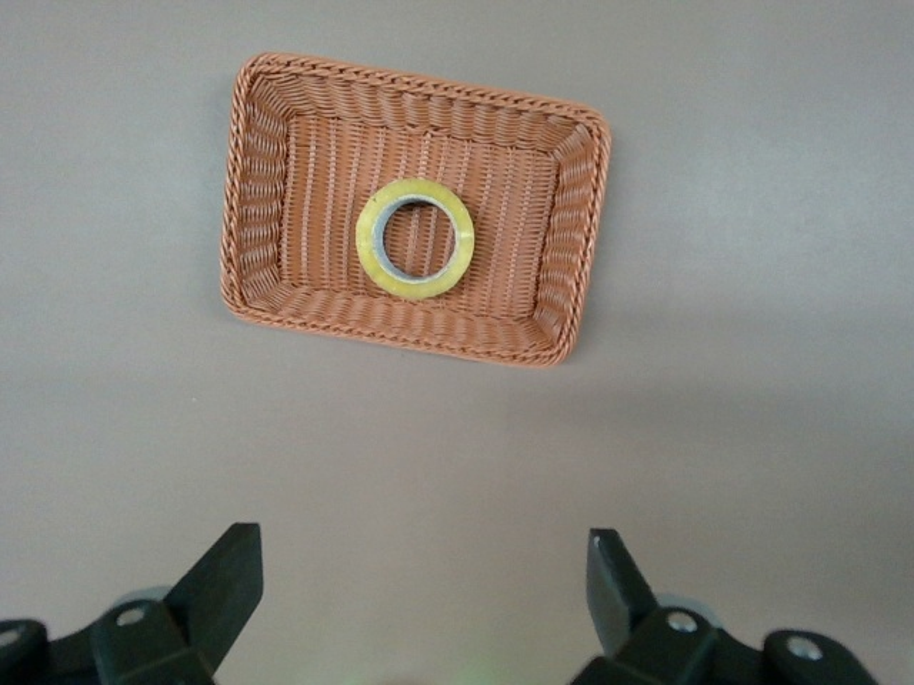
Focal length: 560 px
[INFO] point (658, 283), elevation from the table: 0 millimeters.
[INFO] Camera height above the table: 585 millimeters.
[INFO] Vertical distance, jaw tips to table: 435 millimeters.
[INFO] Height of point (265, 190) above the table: 24 millimeters.
